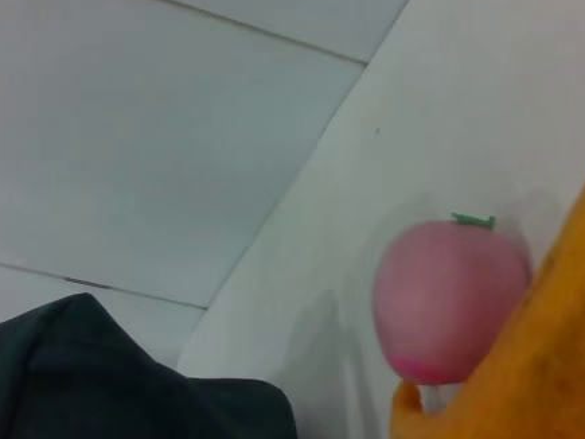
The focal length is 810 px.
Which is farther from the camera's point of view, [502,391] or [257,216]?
[257,216]

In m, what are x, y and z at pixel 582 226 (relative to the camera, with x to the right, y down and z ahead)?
(0.083, 0.002, 0.238)

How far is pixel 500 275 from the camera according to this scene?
293mm

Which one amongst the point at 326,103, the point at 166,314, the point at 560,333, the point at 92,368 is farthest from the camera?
the point at 166,314

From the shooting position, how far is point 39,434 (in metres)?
0.345

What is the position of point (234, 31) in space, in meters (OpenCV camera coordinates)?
(-0.037, -0.120, 0.522)

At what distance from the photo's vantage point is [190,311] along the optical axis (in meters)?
0.808

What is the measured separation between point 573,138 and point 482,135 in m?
0.070

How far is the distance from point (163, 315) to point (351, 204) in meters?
0.354

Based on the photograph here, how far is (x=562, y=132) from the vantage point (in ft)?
1.042

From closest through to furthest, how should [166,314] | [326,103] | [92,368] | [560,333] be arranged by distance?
[560,333] < [92,368] < [326,103] < [166,314]

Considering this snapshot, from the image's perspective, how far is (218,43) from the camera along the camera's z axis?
528 millimetres

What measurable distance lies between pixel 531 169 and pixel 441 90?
11.2cm

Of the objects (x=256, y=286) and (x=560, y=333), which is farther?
(x=256, y=286)

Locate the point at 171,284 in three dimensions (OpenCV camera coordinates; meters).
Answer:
(-0.114, 0.062, 0.764)

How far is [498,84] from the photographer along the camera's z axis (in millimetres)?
375

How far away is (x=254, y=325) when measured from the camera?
650mm

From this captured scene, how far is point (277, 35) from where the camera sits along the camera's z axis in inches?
20.68

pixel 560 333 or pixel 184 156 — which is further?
pixel 184 156

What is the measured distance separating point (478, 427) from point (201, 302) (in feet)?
1.847

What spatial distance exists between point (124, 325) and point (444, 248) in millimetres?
579

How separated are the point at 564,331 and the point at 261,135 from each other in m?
0.388

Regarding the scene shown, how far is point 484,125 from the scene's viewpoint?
0.376 meters
